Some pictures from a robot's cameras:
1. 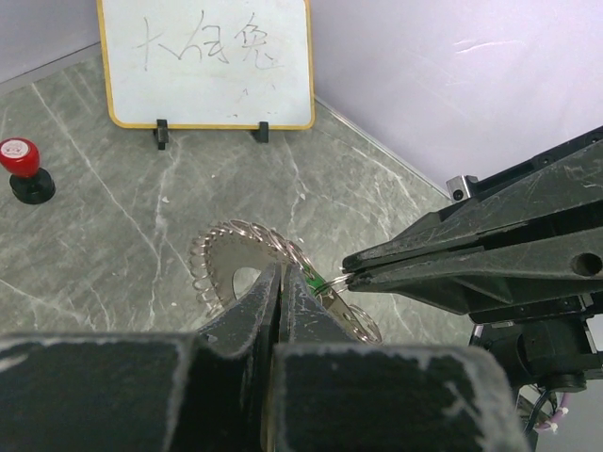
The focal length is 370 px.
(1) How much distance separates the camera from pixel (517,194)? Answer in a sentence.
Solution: From the lens, pixel (517,194) is about 13.4 centimetres away.
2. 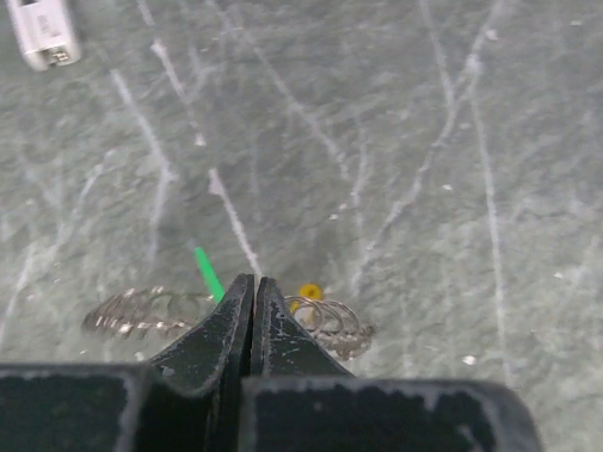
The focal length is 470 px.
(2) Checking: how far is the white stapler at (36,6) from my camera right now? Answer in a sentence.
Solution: The white stapler at (36,6) appears at a camera distance of 33.2 centimetres.
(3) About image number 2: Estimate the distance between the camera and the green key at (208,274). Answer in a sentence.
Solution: The distance between the lens and the green key at (208,274) is 33.8 centimetres.
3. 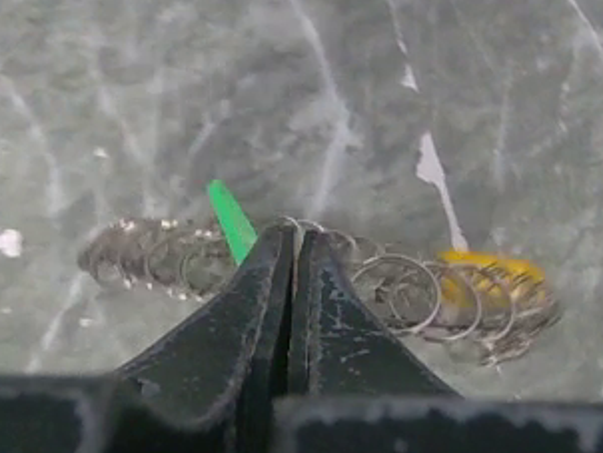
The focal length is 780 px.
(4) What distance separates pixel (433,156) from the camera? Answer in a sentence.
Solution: In camera coordinates, pixel (433,156) has a depth of 32.2 centimetres.
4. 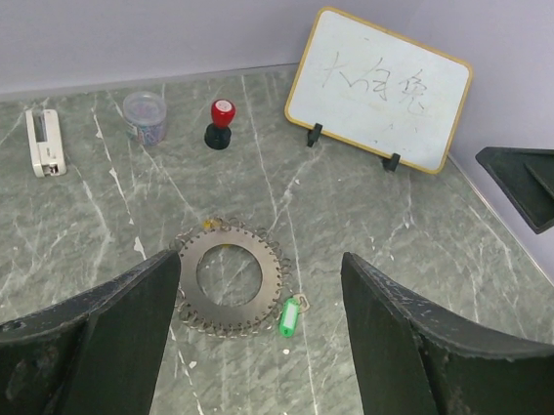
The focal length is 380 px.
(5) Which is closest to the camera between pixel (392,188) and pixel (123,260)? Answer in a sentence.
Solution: Between pixel (392,188) and pixel (123,260), the one more in the foreground is pixel (123,260).
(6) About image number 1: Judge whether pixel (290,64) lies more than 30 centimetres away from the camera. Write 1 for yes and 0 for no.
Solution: 1
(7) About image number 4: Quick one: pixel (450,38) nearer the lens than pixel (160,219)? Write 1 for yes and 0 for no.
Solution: 0
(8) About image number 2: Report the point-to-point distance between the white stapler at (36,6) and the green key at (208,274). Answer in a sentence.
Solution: Measured in 3D, the distance from the white stapler at (36,6) to the green key at (208,274) is 23.3 centimetres.
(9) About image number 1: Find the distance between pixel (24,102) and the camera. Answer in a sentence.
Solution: The z-distance from the camera to pixel (24,102) is 48.1 centimetres.
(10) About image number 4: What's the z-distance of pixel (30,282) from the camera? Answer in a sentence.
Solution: The camera is separated from pixel (30,282) by 42.8 centimetres.
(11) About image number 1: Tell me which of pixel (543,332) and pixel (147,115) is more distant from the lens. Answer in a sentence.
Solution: Of the two, pixel (543,332) and pixel (147,115), the farther is pixel (147,115).
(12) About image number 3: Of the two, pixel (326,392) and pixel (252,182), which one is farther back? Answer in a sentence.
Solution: Seen from the camera, of pixel (326,392) and pixel (252,182) the further one is pixel (252,182).
